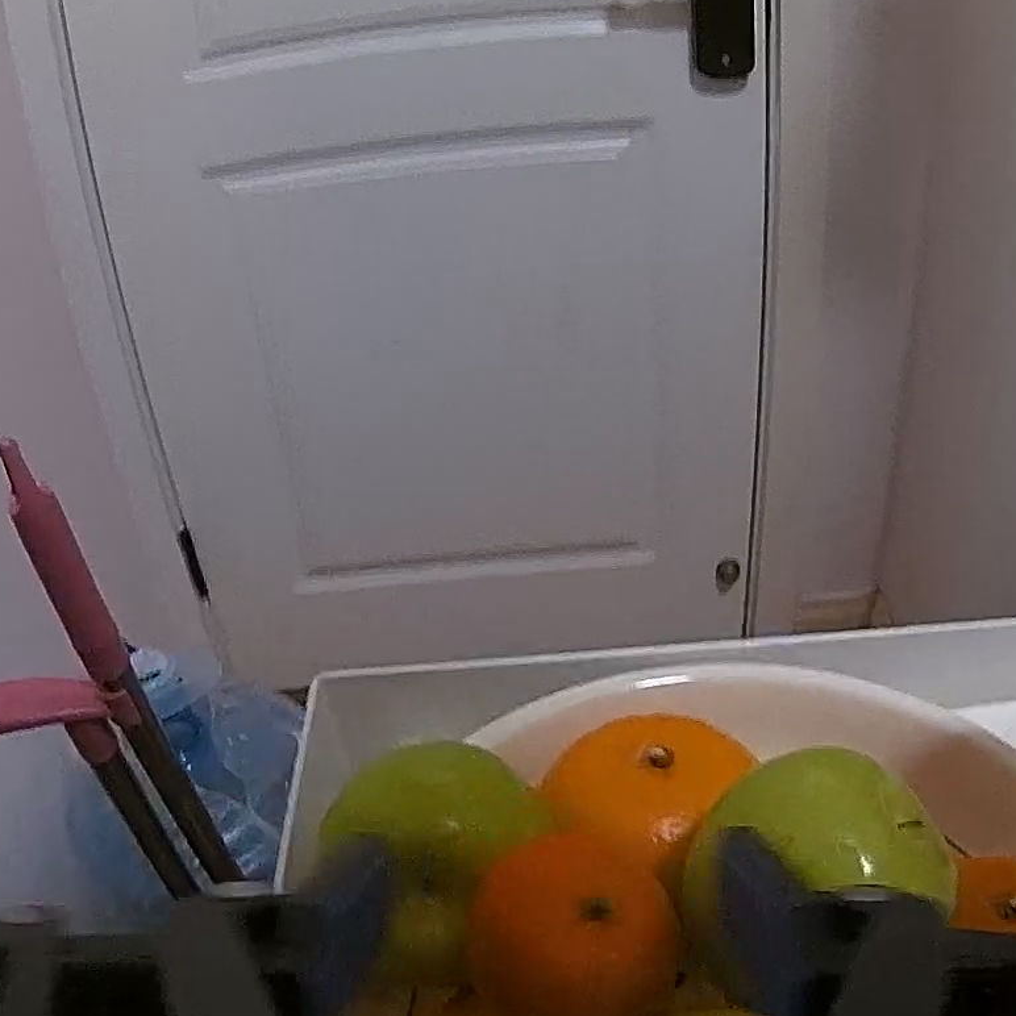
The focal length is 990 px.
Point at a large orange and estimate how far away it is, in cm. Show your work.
Position in the image: (573, 933)
Endpoints: (490, 868), (660, 1011)
Apparent size = sqrt((660 - 490)^2 + (1011 - 868)^2) = 222 px
Real size: about 3.8 cm
Distance = focal length * real size / apparent size = 990 * 3.8 / 222 = 16.9 cm
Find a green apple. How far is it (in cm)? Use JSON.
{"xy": [449, 808], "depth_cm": 18.1}
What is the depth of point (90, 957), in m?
0.089
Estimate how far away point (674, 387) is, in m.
1.173
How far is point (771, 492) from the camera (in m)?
1.279
